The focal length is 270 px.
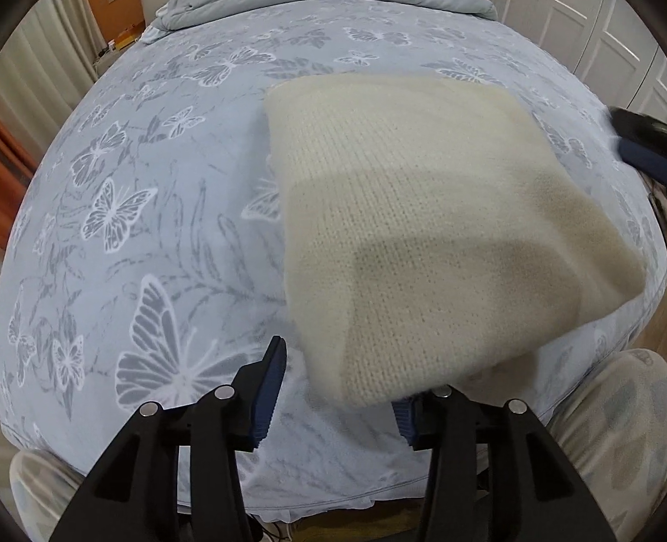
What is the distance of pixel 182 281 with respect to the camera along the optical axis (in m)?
0.178

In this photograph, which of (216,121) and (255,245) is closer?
(255,245)

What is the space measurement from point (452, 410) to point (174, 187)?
26.8 cm

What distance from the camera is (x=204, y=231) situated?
0.636 feet

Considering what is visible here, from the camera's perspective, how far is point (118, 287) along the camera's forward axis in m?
0.178

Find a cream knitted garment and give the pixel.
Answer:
[418,232]

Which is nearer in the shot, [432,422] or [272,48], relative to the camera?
[432,422]

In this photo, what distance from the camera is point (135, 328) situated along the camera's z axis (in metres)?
0.167

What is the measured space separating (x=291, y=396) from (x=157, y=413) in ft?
0.349

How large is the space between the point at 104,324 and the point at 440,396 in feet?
0.827

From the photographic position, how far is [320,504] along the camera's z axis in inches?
5.08

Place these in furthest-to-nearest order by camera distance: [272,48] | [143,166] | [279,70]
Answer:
[272,48] > [279,70] > [143,166]

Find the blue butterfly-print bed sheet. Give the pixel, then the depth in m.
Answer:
[157,216], 0.203 m

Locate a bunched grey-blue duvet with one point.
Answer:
(331, 7)

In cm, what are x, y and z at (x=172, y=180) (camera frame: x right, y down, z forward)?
(-15.8, -9.0, 21.9)

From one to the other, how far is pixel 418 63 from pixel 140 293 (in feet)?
1.567

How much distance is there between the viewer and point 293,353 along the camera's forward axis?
16.8 centimetres

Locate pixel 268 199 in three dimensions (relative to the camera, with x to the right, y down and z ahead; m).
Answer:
(-0.051, -0.056, 0.203)

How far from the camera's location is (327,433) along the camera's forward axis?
150 millimetres

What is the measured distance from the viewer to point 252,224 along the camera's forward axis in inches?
7.66
